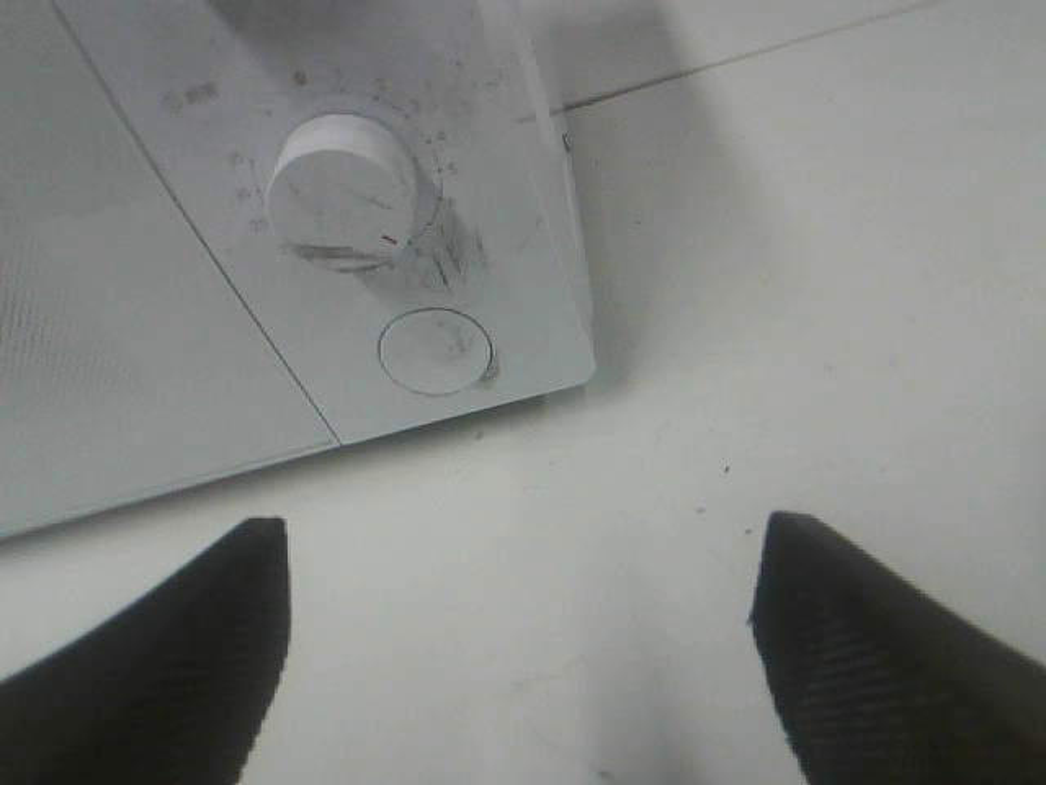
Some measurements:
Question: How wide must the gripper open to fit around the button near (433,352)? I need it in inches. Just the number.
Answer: 1.4

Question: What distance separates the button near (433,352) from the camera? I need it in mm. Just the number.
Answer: 258

